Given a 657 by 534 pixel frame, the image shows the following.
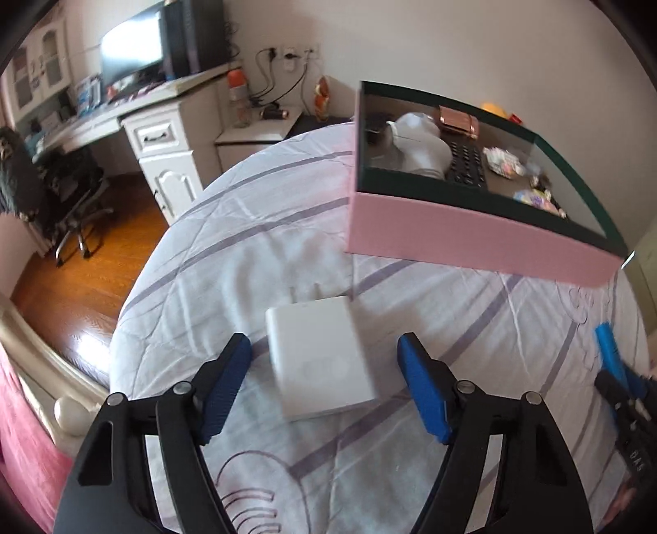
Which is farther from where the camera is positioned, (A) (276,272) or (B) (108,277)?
(B) (108,277)

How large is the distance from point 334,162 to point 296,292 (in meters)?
0.14

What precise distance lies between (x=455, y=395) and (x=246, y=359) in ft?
0.28

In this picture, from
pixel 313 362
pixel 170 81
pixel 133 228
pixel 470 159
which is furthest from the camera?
pixel 133 228

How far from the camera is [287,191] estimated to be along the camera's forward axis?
7.30 inches

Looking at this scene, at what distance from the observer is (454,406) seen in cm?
6.5

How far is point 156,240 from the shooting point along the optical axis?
110.7 centimetres

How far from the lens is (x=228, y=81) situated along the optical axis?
2.524ft

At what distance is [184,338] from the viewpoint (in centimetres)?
11.4

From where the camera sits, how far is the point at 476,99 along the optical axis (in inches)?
33.19

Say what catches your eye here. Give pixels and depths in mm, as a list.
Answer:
- white charger [320,357]: 104 mm

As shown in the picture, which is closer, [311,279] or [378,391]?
[378,391]

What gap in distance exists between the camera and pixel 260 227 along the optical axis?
0.16 meters

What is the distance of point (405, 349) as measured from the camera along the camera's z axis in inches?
4.08

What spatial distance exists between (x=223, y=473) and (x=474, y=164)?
298 mm

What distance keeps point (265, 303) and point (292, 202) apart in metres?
0.08

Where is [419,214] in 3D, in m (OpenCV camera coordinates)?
(0.051, -0.029, 0.123)

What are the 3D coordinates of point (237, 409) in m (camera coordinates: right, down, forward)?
(-0.038, 0.062, 0.096)
